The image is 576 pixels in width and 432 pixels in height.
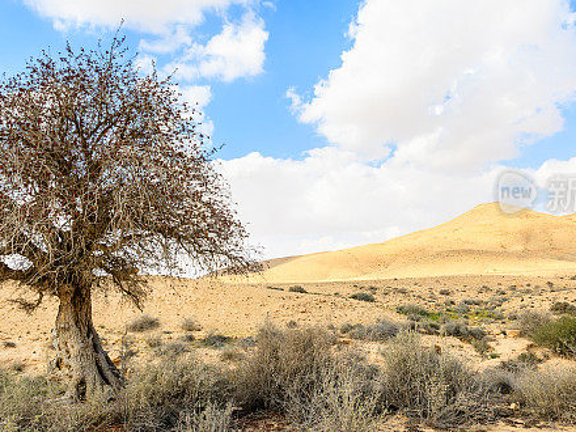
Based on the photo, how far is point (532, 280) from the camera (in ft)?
144

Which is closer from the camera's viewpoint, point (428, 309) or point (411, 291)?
point (428, 309)

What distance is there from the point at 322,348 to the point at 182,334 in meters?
11.5

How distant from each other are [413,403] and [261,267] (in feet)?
11.6

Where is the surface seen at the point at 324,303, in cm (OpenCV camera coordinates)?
(185, 466, 2497)

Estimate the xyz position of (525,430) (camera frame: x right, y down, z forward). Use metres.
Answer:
(3.73, 3.38, 7.63)

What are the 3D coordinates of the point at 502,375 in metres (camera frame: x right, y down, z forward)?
(4.26, 3.18, 9.59)

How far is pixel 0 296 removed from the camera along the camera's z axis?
29055 mm

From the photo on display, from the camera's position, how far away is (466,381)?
330 inches

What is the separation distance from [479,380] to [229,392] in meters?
4.63

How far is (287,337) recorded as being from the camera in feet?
29.8

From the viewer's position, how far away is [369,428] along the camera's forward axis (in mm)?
6560

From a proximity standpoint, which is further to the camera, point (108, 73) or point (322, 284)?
point (322, 284)

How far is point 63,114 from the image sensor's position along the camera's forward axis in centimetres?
717

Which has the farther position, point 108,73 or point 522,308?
point 522,308

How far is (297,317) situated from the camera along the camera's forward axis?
2197 centimetres

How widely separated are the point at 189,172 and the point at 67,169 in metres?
1.98

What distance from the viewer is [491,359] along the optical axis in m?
13.2

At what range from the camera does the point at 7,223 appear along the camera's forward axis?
253 inches

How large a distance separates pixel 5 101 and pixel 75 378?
4910mm

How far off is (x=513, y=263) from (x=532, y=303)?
3807 cm

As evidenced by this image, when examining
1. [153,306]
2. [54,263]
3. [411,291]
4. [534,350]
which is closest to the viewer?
[54,263]

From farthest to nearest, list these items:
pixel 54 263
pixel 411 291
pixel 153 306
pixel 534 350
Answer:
pixel 411 291
pixel 153 306
pixel 534 350
pixel 54 263
